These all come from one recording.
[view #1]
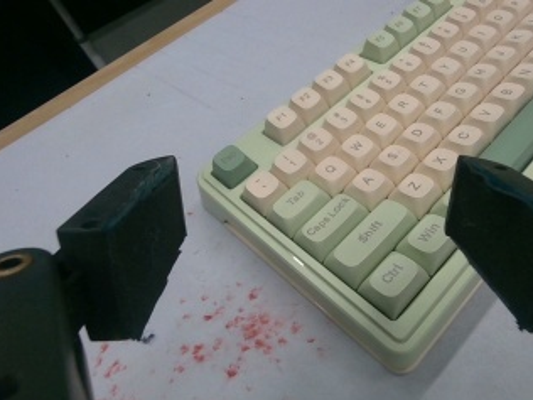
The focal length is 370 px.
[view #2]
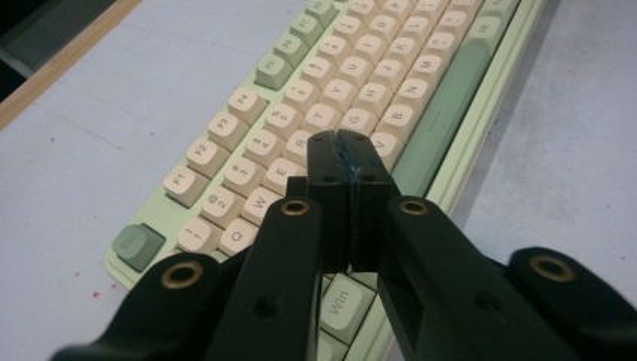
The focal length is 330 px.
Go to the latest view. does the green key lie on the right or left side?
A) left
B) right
A
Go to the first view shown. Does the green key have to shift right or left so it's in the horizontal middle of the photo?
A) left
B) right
A
